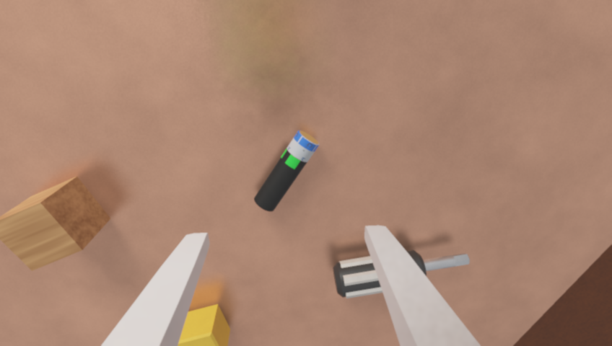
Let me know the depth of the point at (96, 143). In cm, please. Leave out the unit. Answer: 18.0
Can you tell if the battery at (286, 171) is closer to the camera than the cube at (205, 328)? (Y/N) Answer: Y
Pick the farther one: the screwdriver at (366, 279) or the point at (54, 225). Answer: screwdriver at (366, 279)
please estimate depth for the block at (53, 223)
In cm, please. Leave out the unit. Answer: 16.3
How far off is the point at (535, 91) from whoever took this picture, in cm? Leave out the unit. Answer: 18.8
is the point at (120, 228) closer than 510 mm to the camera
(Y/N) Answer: Y
